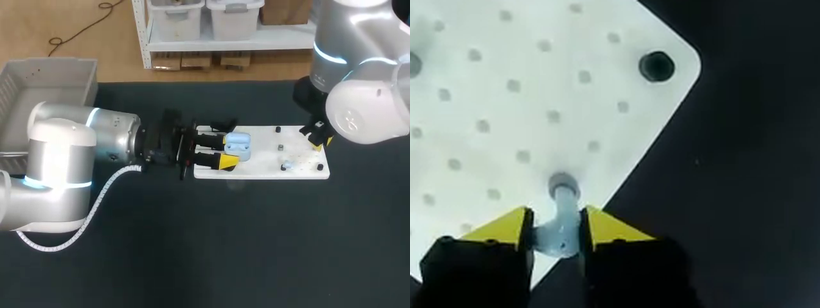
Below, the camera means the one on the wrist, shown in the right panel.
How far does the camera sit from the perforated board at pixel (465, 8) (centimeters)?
Approximately 11.0 cm.

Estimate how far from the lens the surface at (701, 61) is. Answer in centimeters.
Approximately 14.2 cm.

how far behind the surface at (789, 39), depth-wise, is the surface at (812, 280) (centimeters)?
Approximately 4.3 cm.

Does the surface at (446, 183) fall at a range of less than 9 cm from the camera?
No.

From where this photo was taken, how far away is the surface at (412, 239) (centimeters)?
Approximately 12.3 cm.

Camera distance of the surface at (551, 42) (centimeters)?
Approximately 12.1 cm.

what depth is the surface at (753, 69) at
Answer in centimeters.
Approximately 15.0 cm.

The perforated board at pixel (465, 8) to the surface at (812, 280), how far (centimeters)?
Approximately 26.8 cm.

